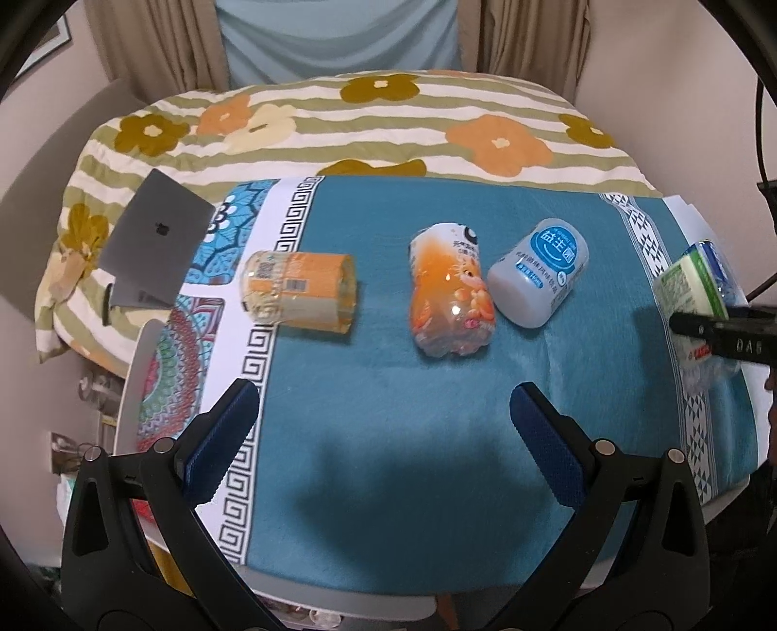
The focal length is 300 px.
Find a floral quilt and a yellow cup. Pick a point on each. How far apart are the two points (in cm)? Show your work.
Floral quilt: at (364, 126), depth ~ 70.5 cm
Yellow cup: at (301, 293), depth ~ 19.5 cm
Gap across the image ~ 45.3 cm
Depth gap = 70.5 - 19.5 = 51.0 cm
Straight-line distance = sqrt(gap across the image**2 + depth gap**2) = sqrt(45.3**2 + 51.0**2) = 68.2 cm
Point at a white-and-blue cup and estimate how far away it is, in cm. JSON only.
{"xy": [539, 271], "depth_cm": 18.6}
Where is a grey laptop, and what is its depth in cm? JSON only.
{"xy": [155, 238], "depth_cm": 47.0}
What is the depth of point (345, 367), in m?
0.224
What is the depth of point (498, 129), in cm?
68.3
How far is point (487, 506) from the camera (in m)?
0.164
